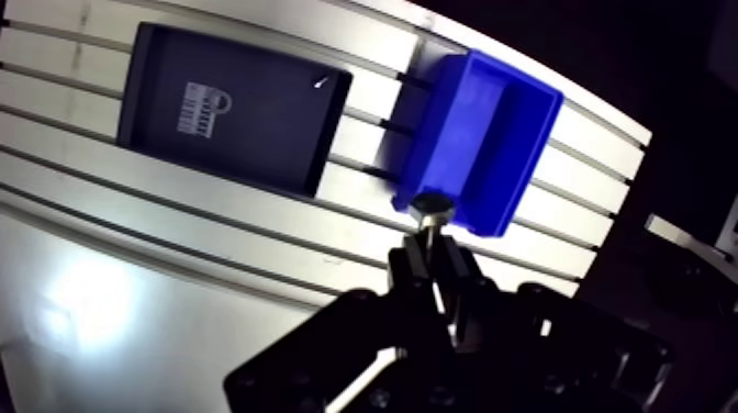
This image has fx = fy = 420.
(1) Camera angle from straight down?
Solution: about 21°
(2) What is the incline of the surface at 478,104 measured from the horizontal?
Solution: about 1°
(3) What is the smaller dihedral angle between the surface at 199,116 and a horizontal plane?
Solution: about 2°
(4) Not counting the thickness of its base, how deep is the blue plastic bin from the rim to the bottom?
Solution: about 7 cm
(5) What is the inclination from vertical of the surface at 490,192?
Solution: about 7°
